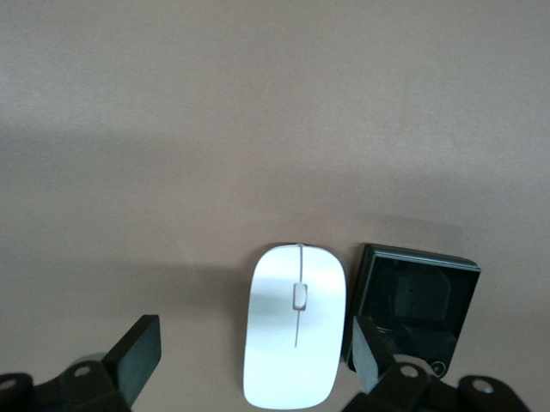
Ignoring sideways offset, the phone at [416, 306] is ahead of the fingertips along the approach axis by 4.1 cm.
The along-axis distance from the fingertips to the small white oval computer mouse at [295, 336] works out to 2.3 cm.
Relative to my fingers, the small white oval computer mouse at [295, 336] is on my right.
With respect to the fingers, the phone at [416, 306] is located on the right.
